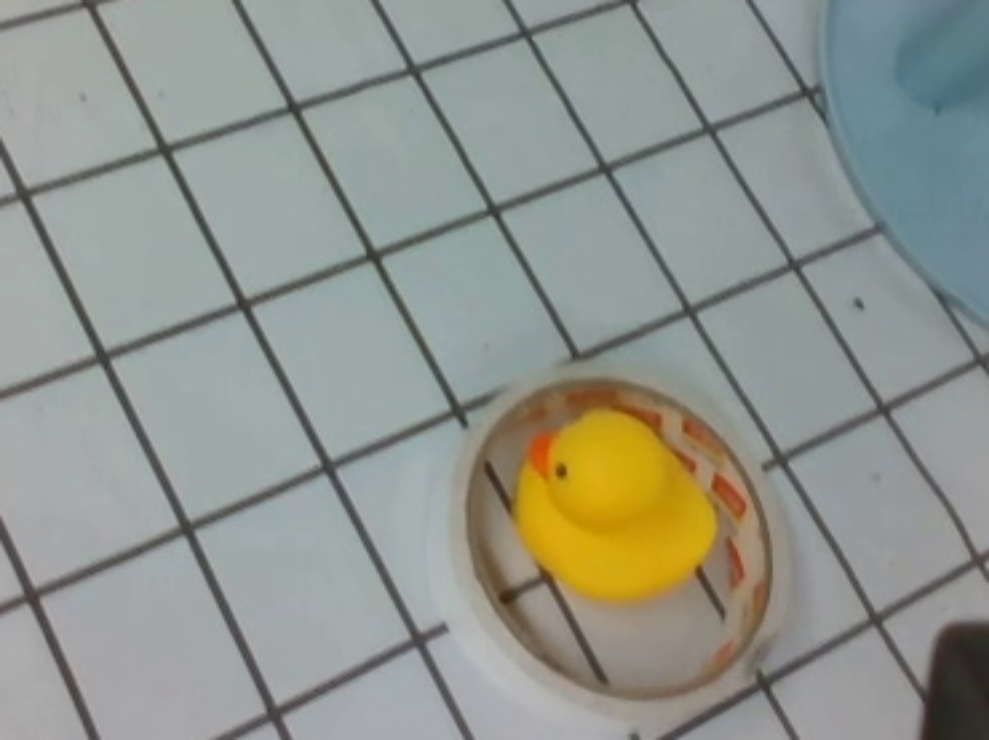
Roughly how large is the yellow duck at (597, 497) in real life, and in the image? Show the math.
Actual size ≈ 4.5 cm
Edge pixels: (547, 433), (669, 589)
Size in the image = √((669 - 547)² + (589 - 433)²) = 198 px
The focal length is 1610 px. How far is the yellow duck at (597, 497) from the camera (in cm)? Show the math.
Distance = focal length · actual size / size in the image = 1610 · 4.5 / 198 = 36.6 cm
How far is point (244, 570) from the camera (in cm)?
36.6
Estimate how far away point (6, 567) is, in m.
0.352
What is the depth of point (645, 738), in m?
0.376
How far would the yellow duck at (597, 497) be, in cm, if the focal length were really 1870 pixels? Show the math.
Distance = focal length · actual size / size in the image = 1870 · 4.5 / 198 = 42.5 cm
